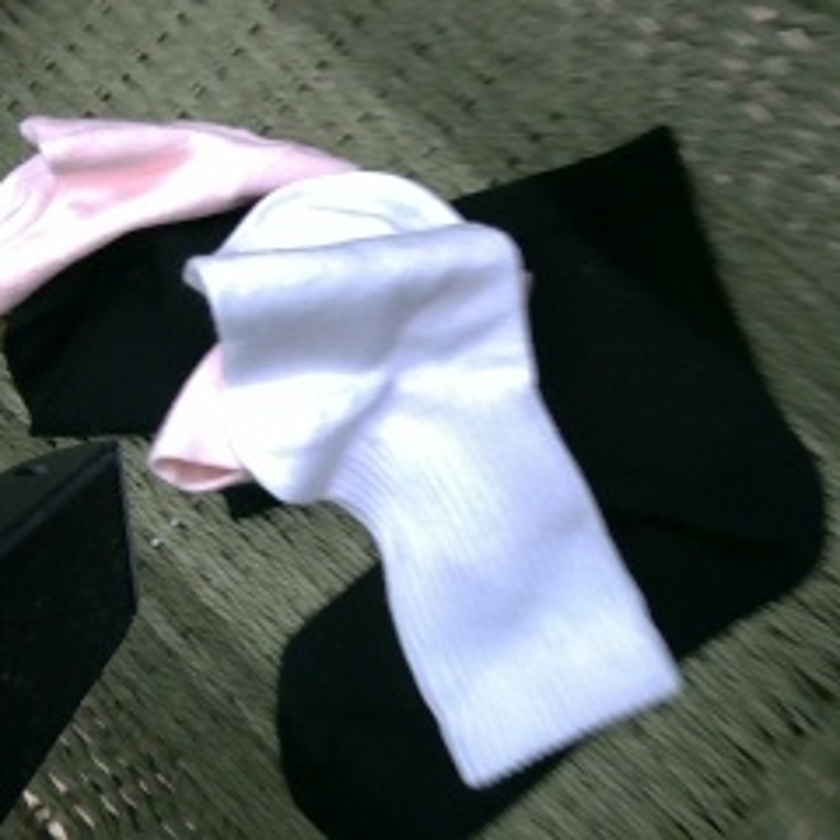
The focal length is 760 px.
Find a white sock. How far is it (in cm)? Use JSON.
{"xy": [390, 421], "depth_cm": 21.3}
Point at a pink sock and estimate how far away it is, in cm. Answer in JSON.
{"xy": [117, 180], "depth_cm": 22.3}
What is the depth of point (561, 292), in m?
0.236
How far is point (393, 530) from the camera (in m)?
0.223
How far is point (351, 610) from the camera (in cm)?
23.3
